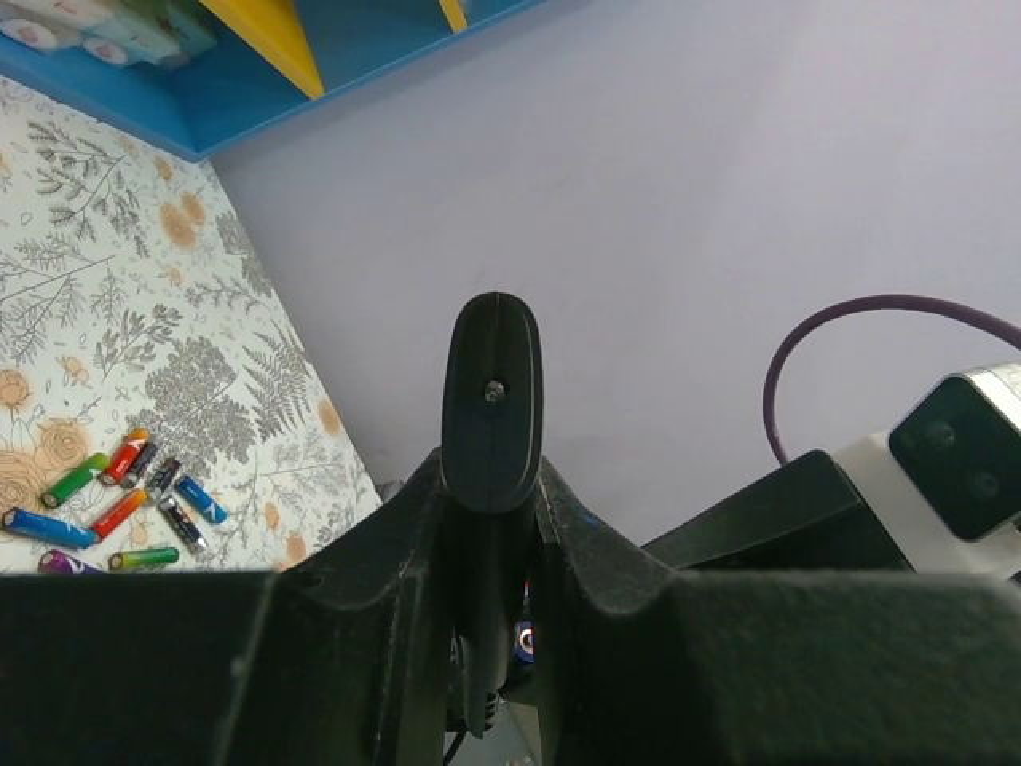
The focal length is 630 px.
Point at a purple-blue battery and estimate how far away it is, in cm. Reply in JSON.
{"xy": [189, 487], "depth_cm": 41.0}
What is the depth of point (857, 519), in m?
0.195
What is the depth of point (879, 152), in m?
0.614
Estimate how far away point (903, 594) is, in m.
0.033
